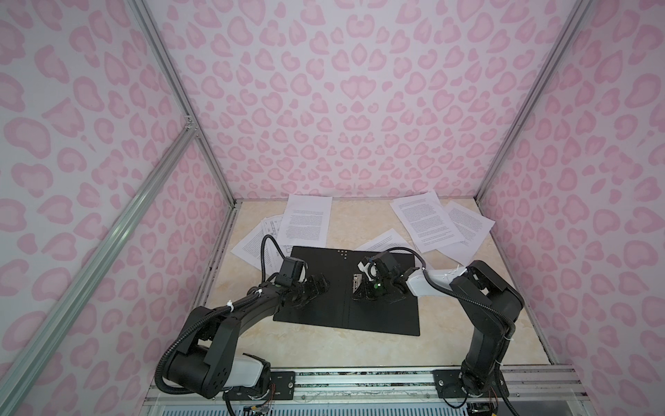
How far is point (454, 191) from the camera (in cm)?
124.8
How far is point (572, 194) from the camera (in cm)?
77.9
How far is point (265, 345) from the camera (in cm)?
83.1
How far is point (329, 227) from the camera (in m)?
1.127
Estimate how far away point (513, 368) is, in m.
0.779
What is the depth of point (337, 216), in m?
1.170
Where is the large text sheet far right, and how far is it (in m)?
(426, 219), 1.153 m
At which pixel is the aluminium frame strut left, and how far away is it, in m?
(184, 135), 0.891 m
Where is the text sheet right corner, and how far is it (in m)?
(475, 227), 1.118 m
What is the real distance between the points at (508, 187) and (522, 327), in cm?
53.9
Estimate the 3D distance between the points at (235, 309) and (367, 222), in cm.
73.4
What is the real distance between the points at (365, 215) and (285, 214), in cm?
36.4
